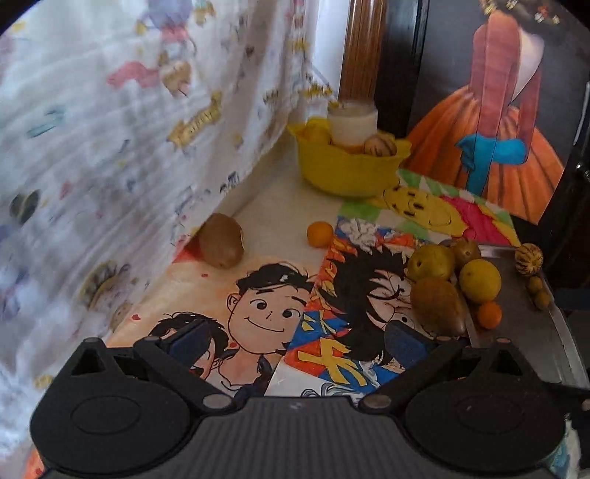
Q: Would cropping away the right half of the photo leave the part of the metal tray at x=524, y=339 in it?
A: No
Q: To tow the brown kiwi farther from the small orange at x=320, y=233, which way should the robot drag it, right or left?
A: Left
